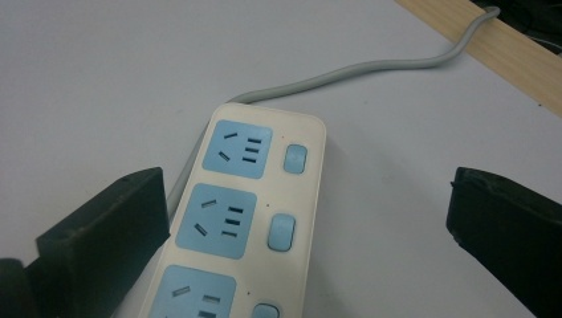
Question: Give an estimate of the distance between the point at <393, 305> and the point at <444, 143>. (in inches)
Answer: 4.4 inches

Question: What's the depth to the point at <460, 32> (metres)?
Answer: 0.249 metres

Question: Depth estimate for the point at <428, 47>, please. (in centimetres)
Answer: 24.0 centimetres

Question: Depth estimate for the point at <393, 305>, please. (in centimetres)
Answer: 15.1 centimetres

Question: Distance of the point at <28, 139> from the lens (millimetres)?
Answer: 196 millimetres

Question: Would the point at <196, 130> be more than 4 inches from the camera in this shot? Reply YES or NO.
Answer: YES

